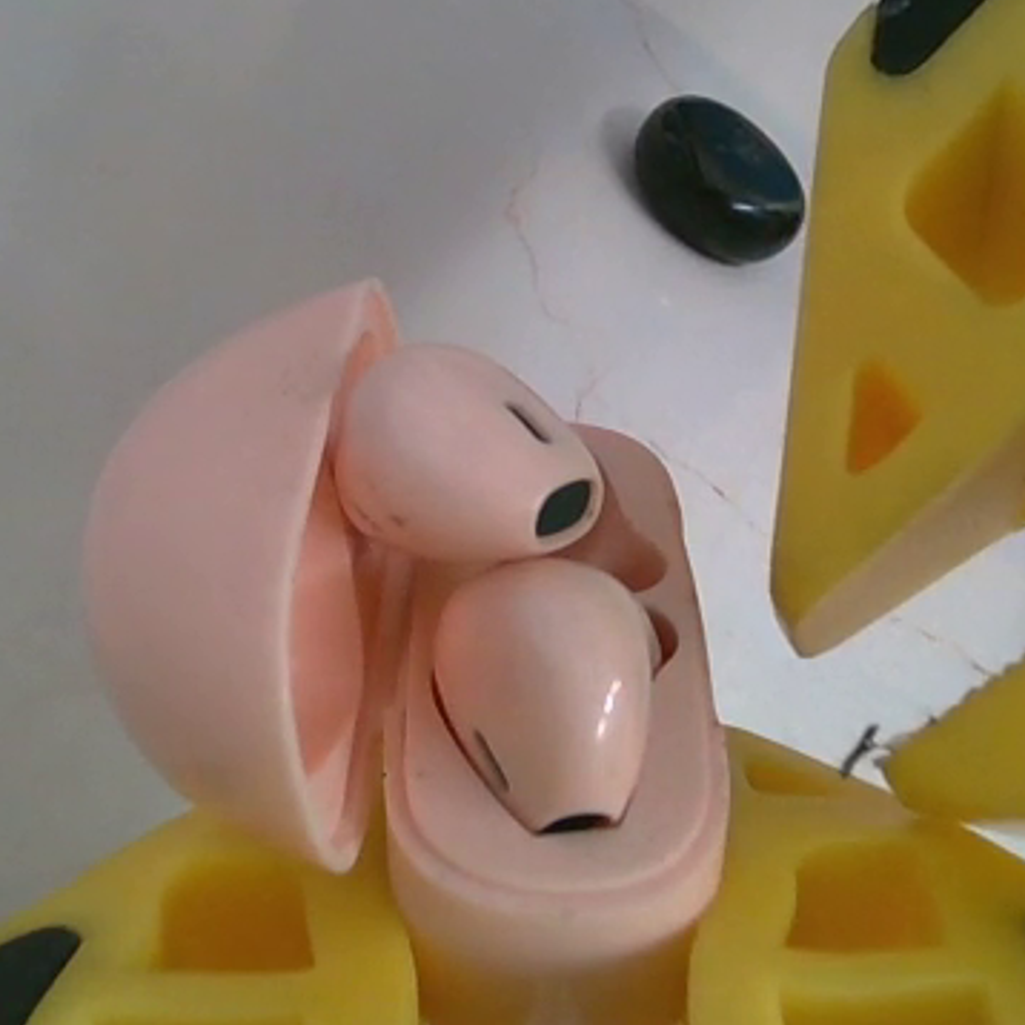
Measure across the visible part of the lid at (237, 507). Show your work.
Actual size ≈ 3.1 cm
Opposite edges: (222, 814), (247, 331)
Apparent size = √((247 − 222)² + (814 − 331)²) = 484 px
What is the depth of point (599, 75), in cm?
31.6
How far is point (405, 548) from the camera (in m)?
0.07
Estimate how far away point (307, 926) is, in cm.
6.2
